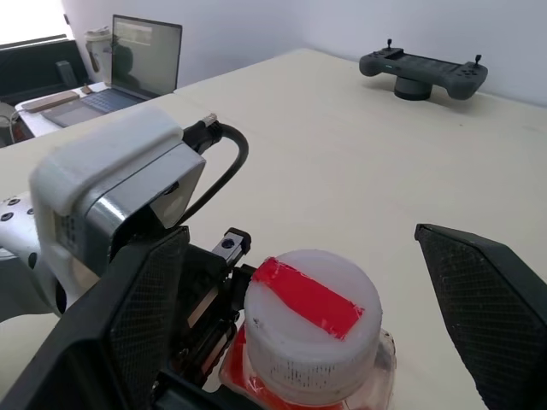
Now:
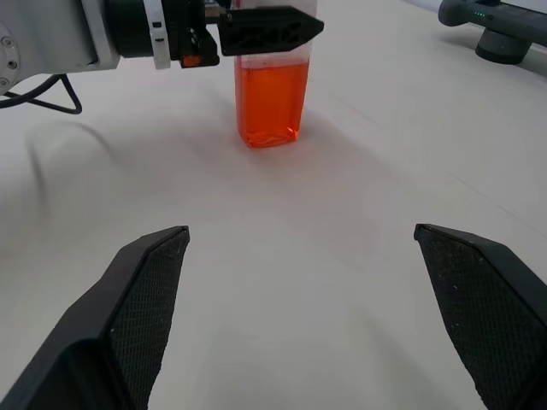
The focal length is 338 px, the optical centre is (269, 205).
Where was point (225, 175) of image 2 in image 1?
[217, 238]
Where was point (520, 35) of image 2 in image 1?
[422, 80]
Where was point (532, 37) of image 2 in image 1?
[430, 80]
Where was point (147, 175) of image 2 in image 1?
hidden
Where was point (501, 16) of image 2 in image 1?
[405, 67]
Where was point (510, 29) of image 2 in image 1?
[414, 76]
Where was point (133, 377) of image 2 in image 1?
on the gripper
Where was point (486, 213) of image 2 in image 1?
hidden
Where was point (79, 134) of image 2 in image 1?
hidden
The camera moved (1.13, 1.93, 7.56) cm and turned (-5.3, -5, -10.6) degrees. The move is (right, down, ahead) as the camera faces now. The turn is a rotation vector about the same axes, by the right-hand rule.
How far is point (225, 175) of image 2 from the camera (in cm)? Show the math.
Same point in image 1: (217, 238)
Lens distortion: small
Corrected for the turn = (217, 238) rotated by (5.3, 5, 10.6) degrees = (245, 199)
Disparity in y = 199 - 175 = 24 px
Pixels from centre = 199 - 205 = -6 px
Depth = (focal length × move down - pixels from centre × move ahead) / disparity = (338 × 1.93 - (-6) × 7.56) / 24 = (652.34 - (-45.36)) / 24 = 697.7 / 24 = 29.1 cm
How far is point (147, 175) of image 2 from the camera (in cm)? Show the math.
Same point in image 1: hidden, so can't triangulate
Estimated depth ≈ 27.7 cm
